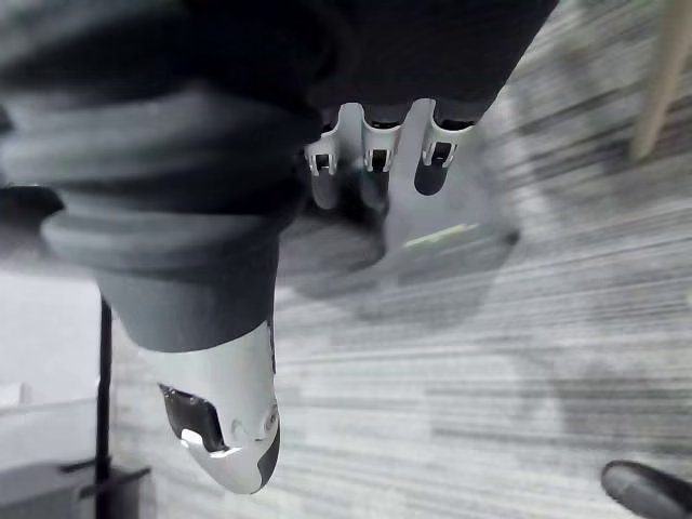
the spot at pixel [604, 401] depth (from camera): 0.476 metres
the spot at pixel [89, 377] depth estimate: 1.508 metres
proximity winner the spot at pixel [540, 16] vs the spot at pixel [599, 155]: The spot at pixel [540, 16]
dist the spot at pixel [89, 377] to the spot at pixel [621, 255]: 1.939 metres
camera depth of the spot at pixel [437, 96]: 0.070 metres
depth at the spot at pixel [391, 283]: 0.700 metres
